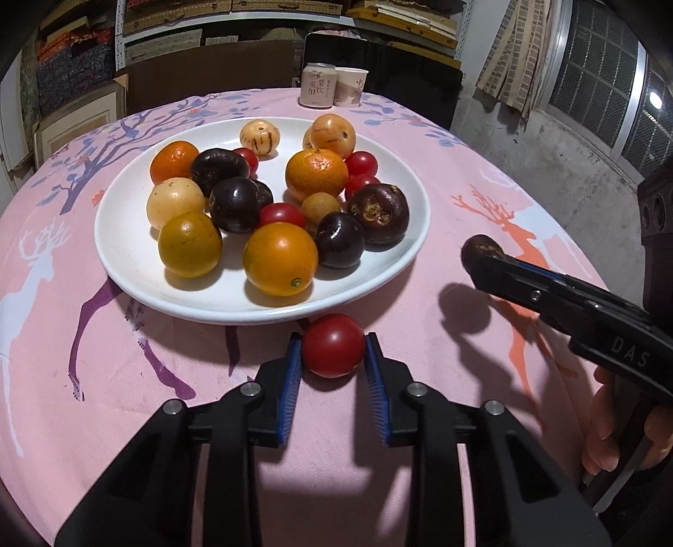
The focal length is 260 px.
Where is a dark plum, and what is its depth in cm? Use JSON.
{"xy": [340, 236], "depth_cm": 14.0}
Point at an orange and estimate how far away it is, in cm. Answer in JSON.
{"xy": [279, 253], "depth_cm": 11.4}
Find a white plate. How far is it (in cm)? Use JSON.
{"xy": [223, 297], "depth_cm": 13.3}
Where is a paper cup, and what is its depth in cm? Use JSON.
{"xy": [349, 78], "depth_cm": 39.1}
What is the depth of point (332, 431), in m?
0.106
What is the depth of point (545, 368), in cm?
13.5
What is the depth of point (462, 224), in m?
0.225
